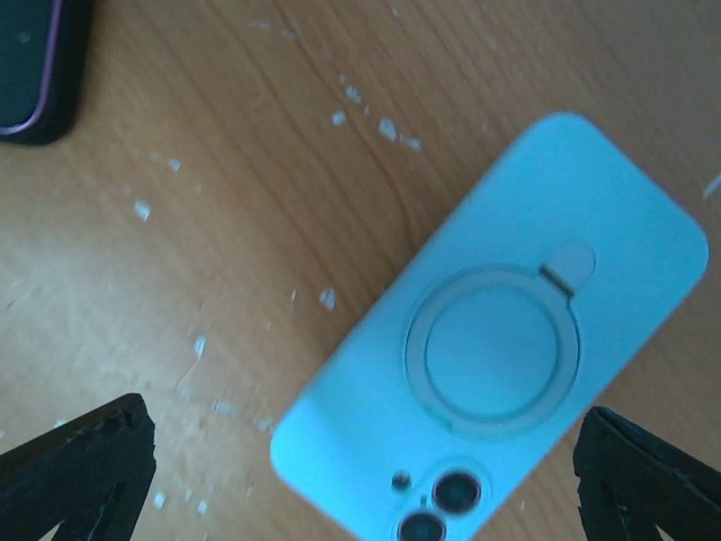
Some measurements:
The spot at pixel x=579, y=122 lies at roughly 5.4in from the camera.
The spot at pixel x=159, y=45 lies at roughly 5.5in from the camera.
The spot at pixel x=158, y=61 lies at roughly 5.5in from the camera.
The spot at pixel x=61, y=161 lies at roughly 5.6in from the camera.
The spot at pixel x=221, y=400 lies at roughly 5.9in from the camera.
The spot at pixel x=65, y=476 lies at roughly 2.7in from the camera.
